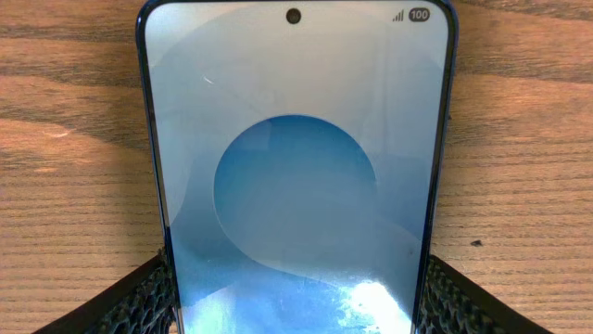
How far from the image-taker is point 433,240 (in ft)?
0.308

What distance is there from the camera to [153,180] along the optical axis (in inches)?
3.52

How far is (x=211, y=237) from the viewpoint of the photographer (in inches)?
3.27

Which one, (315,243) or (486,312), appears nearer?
(486,312)

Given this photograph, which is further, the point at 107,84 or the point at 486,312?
the point at 107,84

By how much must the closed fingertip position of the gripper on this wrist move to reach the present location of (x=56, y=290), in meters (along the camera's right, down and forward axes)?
(-0.081, 0.008, 0.006)

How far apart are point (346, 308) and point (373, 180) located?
40 millimetres

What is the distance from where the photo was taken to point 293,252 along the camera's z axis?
84mm

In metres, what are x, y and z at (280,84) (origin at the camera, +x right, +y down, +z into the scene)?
(-0.004, -0.020, 0.072)

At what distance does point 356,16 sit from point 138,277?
0.081 meters

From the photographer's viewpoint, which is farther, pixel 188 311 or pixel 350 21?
pixel 188 311

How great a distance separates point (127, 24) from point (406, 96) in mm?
74

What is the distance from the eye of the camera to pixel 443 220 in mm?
92

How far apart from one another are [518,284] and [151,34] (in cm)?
13.0

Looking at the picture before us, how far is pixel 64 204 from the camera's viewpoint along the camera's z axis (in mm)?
92

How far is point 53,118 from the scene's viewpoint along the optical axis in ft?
0.278

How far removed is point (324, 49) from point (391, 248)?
0.056 meters

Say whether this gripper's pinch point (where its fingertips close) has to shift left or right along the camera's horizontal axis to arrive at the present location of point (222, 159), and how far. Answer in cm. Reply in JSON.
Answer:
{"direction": "left", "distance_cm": 1.9}

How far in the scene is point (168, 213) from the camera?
3.18 inches

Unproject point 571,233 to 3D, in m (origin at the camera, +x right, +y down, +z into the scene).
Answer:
(0.085, 0.020, 0.093)

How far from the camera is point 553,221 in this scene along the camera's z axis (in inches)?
3.60

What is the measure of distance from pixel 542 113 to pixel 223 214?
0.302 ft

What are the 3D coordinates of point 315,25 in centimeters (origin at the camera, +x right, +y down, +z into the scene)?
(0.4, -3.2, 6.9)

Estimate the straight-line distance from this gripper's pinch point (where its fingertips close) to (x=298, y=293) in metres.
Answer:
0.008
